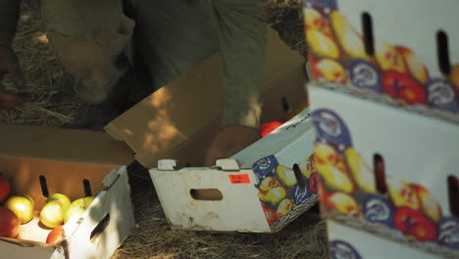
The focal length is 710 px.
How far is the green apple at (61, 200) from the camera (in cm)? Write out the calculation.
Edges: (49, 195), (70, 204)
Physical size ~ 8.0 cm
Apparent size = sqrt((70 - 49)**2 + (204 - 195)**2) = 23 px
Distance = focal length * physical size / apparent size = 710 * 8.0 / 23 = 247.0 cm
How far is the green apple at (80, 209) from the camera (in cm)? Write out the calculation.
Edges: (64, 214), (94, 198)
Physical size ~ 11.6 cm
Apparent size = sqrt((94 - 64)**2 + (214 - 198)**2) = 34 px
Distance = focal length * physical size / apparent size = 710 * 11.6 / 34 = 242.2 cm
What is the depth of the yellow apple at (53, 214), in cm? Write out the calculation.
Edges: (51, 200), (51, 228)
Physical size ~ 9.7 cm
Apparent size = 228 - 200 = 28 px
Distance = focal length * physical size / apparent size = 710 * 9.7 / 28 = 246.0 cm
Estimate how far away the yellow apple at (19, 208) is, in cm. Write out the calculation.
Edges: (11, 196), (31, 220)
Physical size ~ 11.1 cm
Apparent size = sqrt((31 - 11)**2 + (220 - 196)**2) = 31 px
Distance = focal length * physical size / apparent size = 710 * 11.1 / 31 = 254.2 cm
